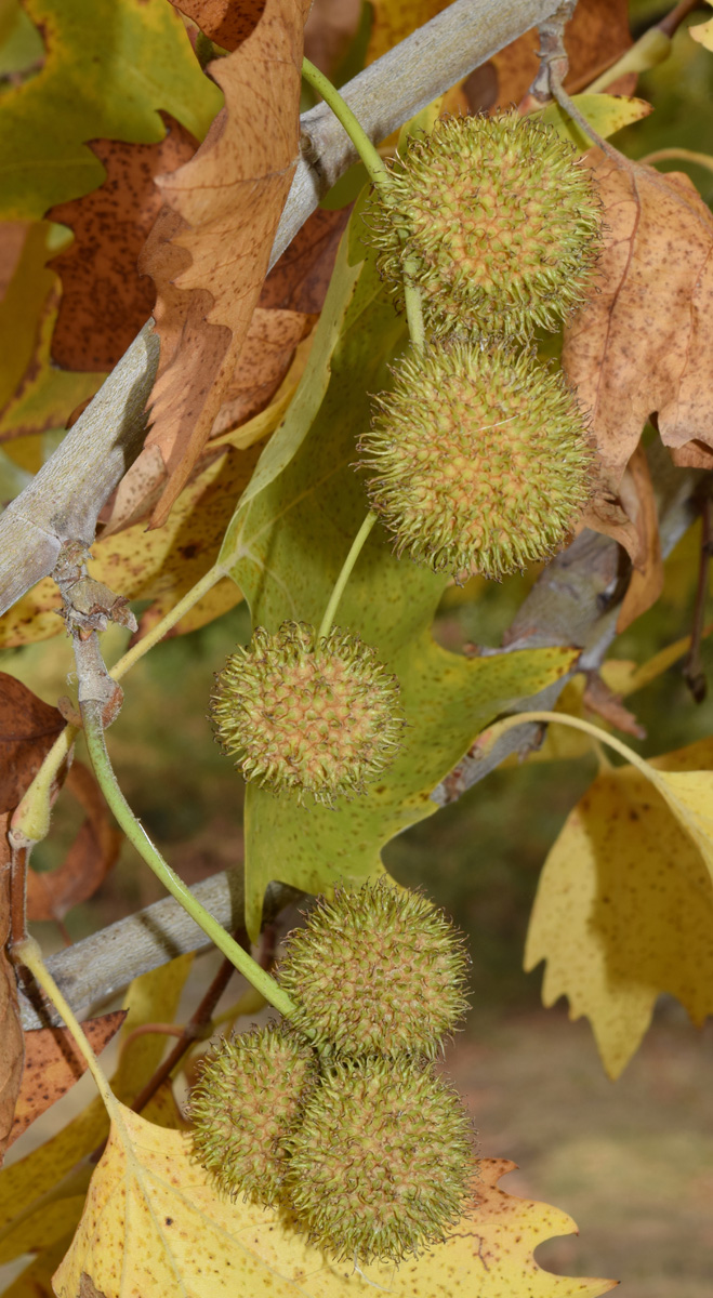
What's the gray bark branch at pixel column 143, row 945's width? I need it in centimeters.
0.8
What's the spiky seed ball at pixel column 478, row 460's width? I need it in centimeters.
2.9
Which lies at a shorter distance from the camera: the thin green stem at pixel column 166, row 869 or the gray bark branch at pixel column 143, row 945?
thin green stem
